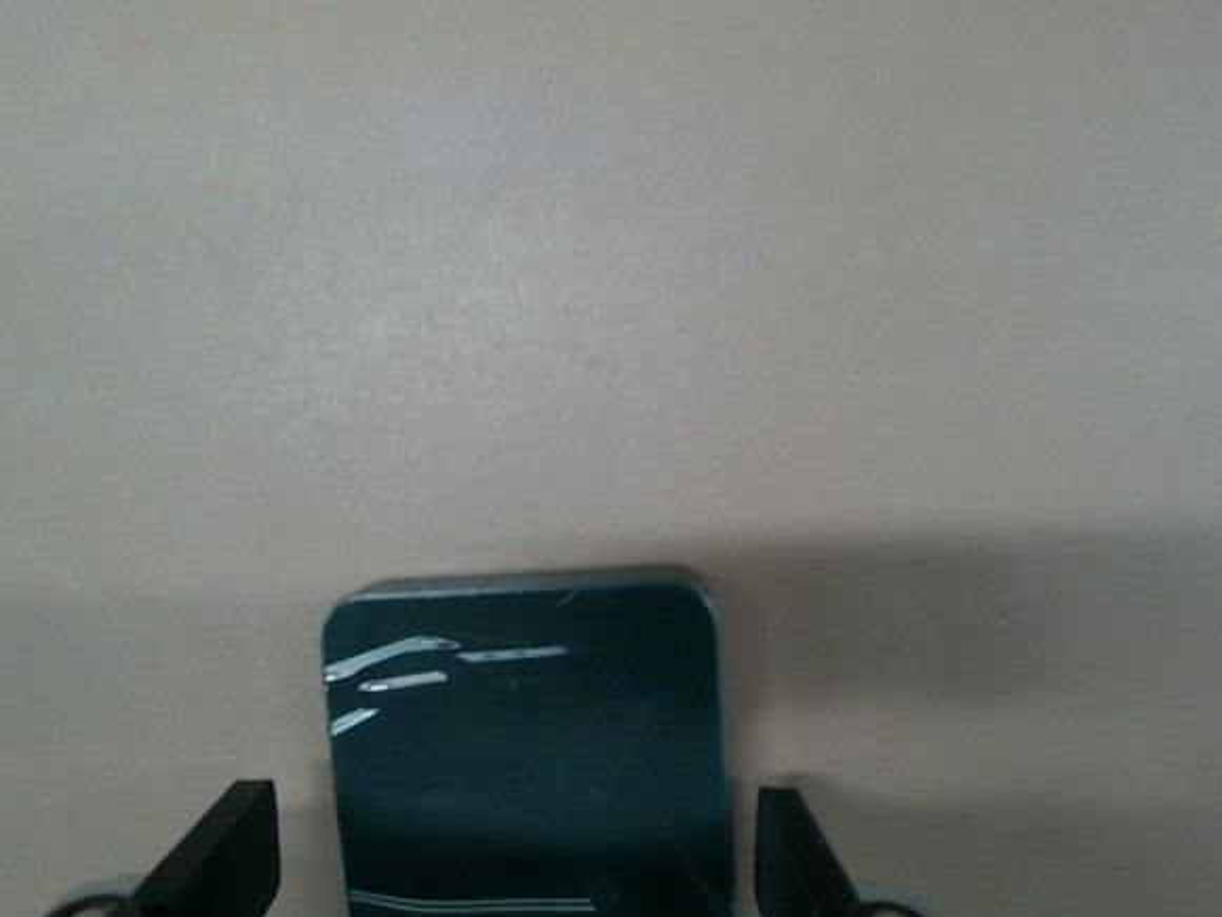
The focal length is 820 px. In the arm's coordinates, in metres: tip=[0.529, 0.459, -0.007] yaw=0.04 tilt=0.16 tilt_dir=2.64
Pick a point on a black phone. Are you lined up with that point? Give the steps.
Black phone: pixel (527, 722)
Where the gripper would land: (524, 806)
Offset right in the picture ≈ 0.005 m
Offset up in the picture ≈ 0.022 m
Picture right, in the arm's axes = (cos(yaw), sin(yaw)) = (cos(0.04), sin(0.04)) = (0.999, 0.040)
Picture up, in the arm's axes = (-sin(yaw), cos(yaw)) = (-0.040, 0.999)
Move = offset right × picture right + offset up × picture up = 0.005 × (0.999, 0.040) + 0.022 × (-0.040, 0.999) = (0.004, 0.022) m
Goal = tip + move = (0.529, 0.459) + (0.004, 0.022) = (0.533, 0.481) m
Distance to move = √(0.004² + 0.022²) = 0.022 m
Lined up (within 0.02 m)? 0.022 ≥ 0.02, so no
